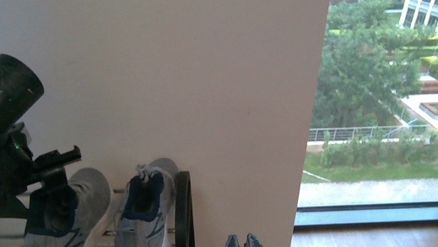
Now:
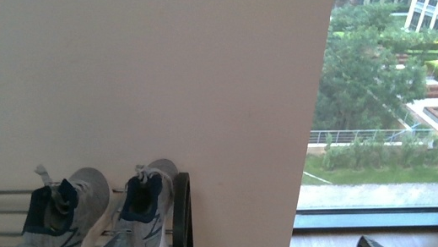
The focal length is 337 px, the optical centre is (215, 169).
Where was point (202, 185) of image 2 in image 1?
[202, 184]
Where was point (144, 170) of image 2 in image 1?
[145, 169]
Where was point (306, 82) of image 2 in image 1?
[304, 79]
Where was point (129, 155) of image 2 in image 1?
[129, 155]
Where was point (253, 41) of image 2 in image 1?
[251, 39]
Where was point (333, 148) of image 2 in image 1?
[331, 146]
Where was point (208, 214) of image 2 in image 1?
[209, 213]
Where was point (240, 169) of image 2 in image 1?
[240, 167]
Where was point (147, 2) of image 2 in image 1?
[145, 1]
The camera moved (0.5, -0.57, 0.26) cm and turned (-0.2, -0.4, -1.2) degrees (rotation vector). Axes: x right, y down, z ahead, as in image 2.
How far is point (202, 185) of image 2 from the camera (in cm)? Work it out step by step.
In image 1: (202, 184)
Lens distortion: small
Without the rotation = (202, 184) rotated by (0.2, 0.4, 1.2) degrees = (204, 183)
Parallax in x = 204 − 202 = 2 px, too small to triangulate
Depth ≈ 67.9 cm
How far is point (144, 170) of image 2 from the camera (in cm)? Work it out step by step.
In image 1: (145, 169)
Lens distortion: small
Without the rotation = (145, 169) rotated by (0.2, 0.4, 1.2) degrees = (147, 166)
Parallax in y = 166 − 170 = -4 px, too small to triangulate
Depth ≈ 53.5 cm
